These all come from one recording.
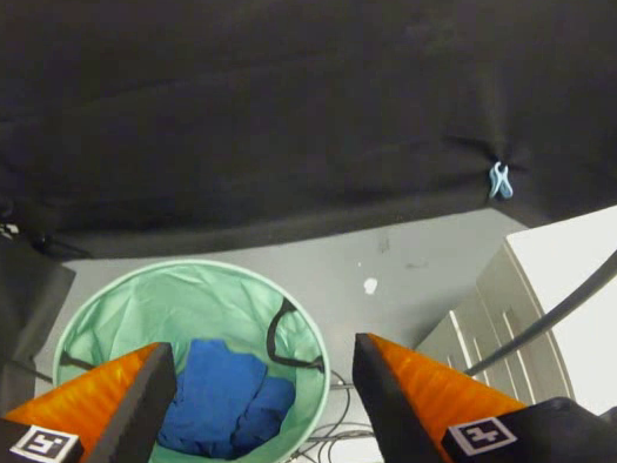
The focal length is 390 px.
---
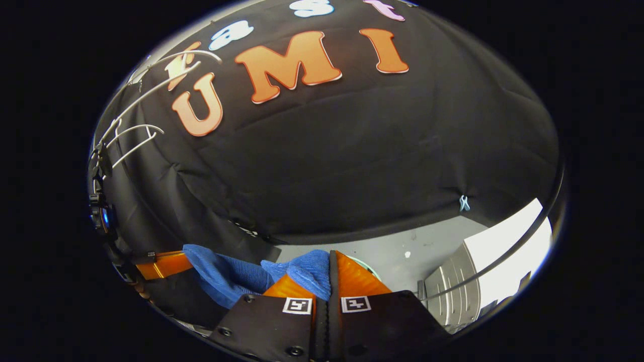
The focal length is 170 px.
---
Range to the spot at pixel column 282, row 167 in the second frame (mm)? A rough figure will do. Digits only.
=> 705
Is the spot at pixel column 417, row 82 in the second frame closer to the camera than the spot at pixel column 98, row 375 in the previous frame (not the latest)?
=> No
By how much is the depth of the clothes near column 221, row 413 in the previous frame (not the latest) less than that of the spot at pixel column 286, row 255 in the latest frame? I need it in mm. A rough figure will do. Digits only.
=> 619
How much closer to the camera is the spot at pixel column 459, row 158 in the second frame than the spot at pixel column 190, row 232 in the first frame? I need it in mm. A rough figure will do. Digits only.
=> 373
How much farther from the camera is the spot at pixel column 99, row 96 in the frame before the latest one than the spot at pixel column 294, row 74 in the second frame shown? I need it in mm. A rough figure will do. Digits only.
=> 149
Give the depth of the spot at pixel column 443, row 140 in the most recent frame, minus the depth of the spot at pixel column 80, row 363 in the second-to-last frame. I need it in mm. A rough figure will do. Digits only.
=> 121
